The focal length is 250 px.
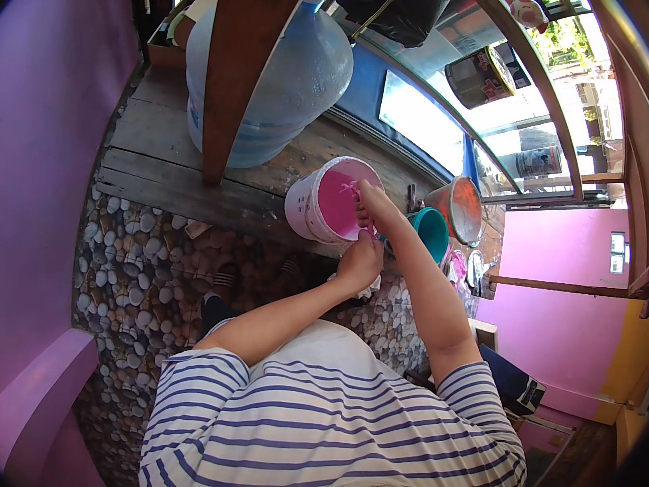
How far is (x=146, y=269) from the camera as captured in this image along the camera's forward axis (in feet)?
3.420

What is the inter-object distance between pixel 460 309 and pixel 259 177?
540mm

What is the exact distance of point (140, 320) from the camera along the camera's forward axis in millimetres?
1044

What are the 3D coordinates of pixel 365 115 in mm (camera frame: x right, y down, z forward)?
(134, -407, 715)

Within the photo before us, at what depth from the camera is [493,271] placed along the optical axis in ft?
4.017

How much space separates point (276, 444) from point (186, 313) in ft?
4.066

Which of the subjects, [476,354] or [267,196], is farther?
[267,196]

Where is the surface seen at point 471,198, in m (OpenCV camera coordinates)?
(0.588, -0.177, 0.862)

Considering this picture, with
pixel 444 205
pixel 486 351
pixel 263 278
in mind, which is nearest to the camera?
pixel 444 205

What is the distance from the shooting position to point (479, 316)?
2.270 m

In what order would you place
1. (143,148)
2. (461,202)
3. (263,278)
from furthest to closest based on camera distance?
(263,278)
(461,202)
(143,148)

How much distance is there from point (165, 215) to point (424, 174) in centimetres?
120.5

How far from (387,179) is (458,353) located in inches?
24.40

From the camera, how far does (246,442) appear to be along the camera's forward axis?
6.17 inches

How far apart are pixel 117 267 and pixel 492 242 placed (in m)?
2.074

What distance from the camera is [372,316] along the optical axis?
169.9cm

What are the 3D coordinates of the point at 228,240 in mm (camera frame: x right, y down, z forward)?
(-503, -15, 1243)

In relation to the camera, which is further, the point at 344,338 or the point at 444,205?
the point at 444,205

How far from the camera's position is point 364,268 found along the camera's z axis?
16.06 inches

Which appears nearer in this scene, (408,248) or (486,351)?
(408,248)

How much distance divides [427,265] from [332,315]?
1249mm

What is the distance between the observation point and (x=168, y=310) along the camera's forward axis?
1.133m

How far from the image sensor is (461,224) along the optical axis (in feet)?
2.887
